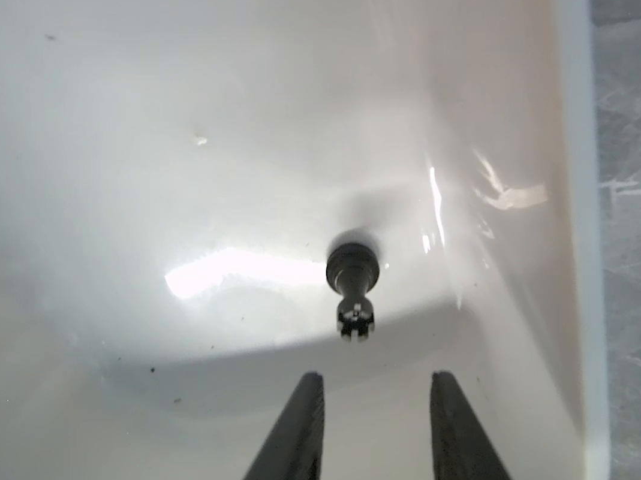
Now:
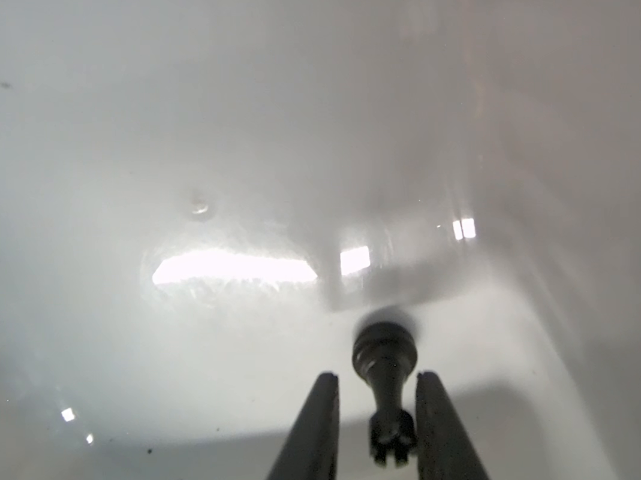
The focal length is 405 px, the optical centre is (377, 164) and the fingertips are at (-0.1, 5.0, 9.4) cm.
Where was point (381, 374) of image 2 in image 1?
[348, 278]
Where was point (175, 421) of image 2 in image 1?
[176, 340]
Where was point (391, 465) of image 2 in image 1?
[355, 338]
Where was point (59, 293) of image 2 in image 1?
[83, 220]
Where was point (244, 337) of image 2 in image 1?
[236, 259]
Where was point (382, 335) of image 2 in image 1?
[349, 250]
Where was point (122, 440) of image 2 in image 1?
[129, 359]
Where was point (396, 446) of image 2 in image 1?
[358, 323]
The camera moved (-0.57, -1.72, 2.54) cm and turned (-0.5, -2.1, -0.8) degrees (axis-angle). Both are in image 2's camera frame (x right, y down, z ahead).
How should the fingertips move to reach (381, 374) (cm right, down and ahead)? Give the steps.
Match in image 1: (348, 278)
Lens distortion: small
Corrected for the turn = (348, 278) rotated by (0.5, 2.1, 0.8) degrees = (361, 274)
Disparity in y = 274 - 374 = -100 px
Pixels from centre = 274 - 164 = 110 px
Depth = (focal length * move down - pixels from centre * move ahead) / disparity = (405 * (-1.72) - 110 * 2.54) / (-100) = (-696.6 - 279.4) / (-100) = -976 / (-100) = 9.8 cm
Right of the camera ≈ 0.1 cm
Down from the camera ≈ 4.8 cm
Offset = (right, down, depth) - fingertips = (0.1, 4.8, 9.8) - (-0.1, 5.0, 9.4) = (0.2, -0.2, 0.4) cm
Between the fingers? yes
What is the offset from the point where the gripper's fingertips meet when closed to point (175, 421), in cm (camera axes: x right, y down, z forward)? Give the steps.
Match in image 1: (176, 340)
Lens distortion: small
Corrected for the turn = (176, 340) rotated by (0.5, 2.1, 0.8) degrees = (193, 330)
Disparity in y = 330 - 421 = -91 px
Pixels from centre = 330 - 164 = 166 px
Depth = (focal length * move down - pixels from centre * move ahead) / disparity = (405 * (-1.72) - 166 * 2.54) / (-91) = (-696.6 - 421.64) / (-91) = -1118.24 / (-91) = 12.3 cm
Right of the camera ≈ -6.1 cm
Down from the camera ≈ 7.3 cm
Offset = (right, down, depth) - fingertips = (-6.1, 7.3, 12.3) - (-0.1, 5.0, 9.4) = (-6.0, 2.3, 2.9) cm
Between the fingers? no
